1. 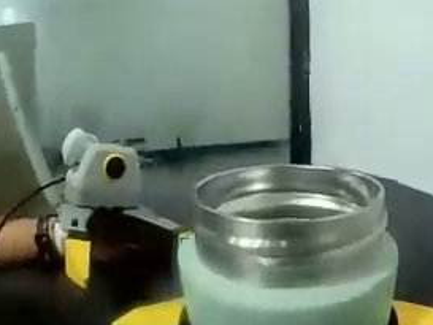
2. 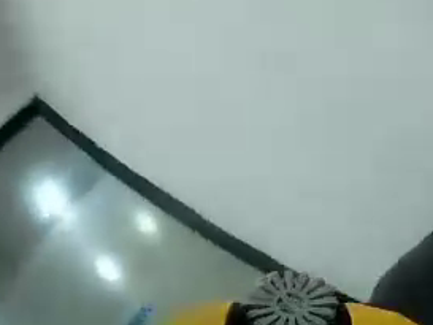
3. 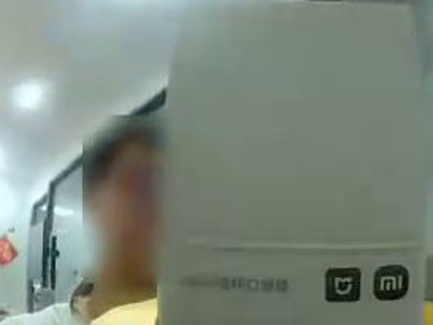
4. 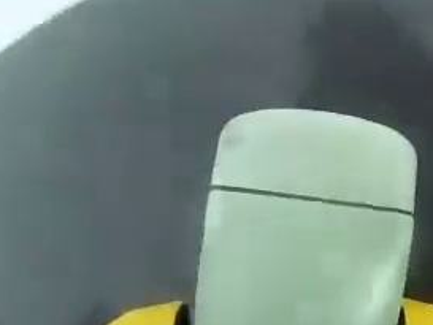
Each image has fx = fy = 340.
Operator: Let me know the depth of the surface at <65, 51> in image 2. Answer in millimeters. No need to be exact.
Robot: Approx. 951 mm.
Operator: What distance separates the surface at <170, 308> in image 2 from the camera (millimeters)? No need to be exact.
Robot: Approx. 952 mm.
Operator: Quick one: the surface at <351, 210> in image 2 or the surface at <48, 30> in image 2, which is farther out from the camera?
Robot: The surface at <48, 30> in image 2.
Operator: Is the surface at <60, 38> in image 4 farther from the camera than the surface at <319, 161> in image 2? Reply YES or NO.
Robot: NO.
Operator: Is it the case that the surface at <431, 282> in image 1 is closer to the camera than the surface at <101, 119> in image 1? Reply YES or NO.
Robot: YES.
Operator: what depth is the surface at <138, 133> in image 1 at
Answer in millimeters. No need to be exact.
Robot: Approx. 874 mm.
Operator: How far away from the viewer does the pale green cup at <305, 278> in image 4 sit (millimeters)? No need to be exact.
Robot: Approx. 75 mm.
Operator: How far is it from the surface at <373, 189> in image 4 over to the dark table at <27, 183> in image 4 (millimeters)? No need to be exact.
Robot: Approx. 271 mm.
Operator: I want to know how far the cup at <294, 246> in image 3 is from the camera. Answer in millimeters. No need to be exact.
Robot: Approx. 72 mm.
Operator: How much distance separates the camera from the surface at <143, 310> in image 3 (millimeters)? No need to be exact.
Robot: Approx. 101 mm.
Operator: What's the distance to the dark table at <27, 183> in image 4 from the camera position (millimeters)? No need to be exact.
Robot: Approx. 256 mm.
